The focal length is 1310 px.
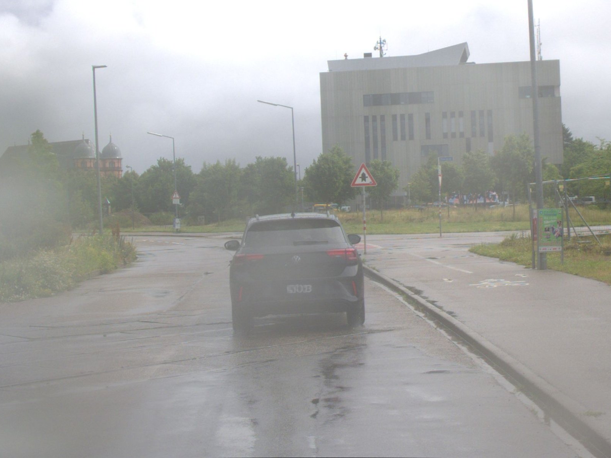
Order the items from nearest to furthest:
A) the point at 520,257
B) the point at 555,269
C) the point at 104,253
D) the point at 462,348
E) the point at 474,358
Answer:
the point at 474,358 → the point at 462,348 → the point at 555,269 → the point at 520,257 → the point at 104,253

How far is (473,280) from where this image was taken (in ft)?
80.6

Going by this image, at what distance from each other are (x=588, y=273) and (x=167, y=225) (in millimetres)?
10735

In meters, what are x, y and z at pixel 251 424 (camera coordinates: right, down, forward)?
(-0.67, 2.42, 16.29)

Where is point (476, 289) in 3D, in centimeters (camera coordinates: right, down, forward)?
(294, 103, 2243)

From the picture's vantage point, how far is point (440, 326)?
1685 centimetres

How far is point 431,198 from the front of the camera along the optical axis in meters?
41.5

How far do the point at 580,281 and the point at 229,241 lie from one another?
8.44 meters

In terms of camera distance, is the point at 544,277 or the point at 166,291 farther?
the point at 544,277

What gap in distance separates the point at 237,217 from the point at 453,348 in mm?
3513

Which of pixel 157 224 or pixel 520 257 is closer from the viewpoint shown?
pixel 157 224

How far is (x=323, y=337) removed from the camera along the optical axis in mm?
16319

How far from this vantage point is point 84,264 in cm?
3592

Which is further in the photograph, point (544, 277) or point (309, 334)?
point (544, 277)

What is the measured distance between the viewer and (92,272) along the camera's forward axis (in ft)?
120

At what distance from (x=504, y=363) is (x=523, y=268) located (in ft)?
49.5

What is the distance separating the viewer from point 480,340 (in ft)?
48.2

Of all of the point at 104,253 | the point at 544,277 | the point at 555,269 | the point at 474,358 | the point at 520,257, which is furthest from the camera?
the point at 104,253

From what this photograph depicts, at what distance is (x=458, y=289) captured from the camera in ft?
75.3

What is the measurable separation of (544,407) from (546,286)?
12.3 metres

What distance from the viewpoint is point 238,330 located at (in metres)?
16.2

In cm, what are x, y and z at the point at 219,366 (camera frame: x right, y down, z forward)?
(-108, 171, 1631)

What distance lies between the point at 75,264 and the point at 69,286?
4666 millimetres
